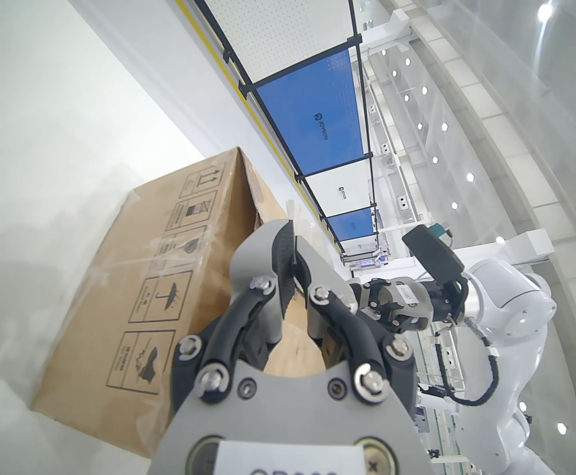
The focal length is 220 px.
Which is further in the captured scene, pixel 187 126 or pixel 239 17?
pixel 239 17

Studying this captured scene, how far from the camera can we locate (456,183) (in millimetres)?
7264

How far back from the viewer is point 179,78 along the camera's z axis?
124.1 cm

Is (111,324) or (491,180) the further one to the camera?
(491,180)

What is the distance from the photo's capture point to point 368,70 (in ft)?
26.624

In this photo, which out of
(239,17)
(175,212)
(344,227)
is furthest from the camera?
(344,227)

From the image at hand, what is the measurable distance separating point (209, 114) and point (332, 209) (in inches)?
116.40

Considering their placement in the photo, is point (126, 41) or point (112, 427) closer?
point (112, 427)

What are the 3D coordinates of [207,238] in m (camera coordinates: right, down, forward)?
(-0.063, 0.001, 0.155)

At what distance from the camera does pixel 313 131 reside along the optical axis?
2551 mm

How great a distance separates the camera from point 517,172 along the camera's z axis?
5.562m

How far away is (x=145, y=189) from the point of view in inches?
9.67

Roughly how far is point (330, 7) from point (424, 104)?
8.168 metres

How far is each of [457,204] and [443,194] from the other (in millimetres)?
564

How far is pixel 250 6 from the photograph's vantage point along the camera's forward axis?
1.509 metres

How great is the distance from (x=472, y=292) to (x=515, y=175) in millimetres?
8179

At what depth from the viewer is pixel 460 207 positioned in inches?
284.08

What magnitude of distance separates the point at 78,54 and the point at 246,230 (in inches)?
11.73

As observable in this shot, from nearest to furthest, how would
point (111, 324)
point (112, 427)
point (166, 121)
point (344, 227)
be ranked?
point (112, 427) < point (111, 324) < point (166, 121) < point (344, 227)

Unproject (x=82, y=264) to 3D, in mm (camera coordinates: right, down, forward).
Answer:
(-210, 27, 202)

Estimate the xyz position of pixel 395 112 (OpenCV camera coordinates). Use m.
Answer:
(3.782, -4.656, 7.826)

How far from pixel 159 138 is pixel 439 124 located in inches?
381.94

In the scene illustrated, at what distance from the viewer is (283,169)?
276.8cm
